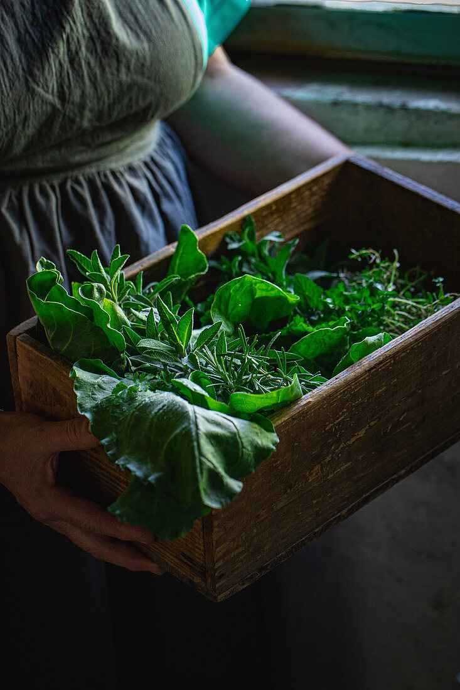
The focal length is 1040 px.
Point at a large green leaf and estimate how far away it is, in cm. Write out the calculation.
Location: (169, 450)
Edge pixels: (74, 387), (238, 491)
Span in pixels = sqrt((238 - 74)^2 + (491 - 387)^2) = 194 px
Real span: about 14.0 cm
Distance from the camera = focal length * real span / span in pixels = 1040 * 14.0 / 194 = 75.1 cm
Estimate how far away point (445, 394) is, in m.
0.970
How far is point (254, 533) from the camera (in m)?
0.842
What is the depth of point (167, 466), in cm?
74.9
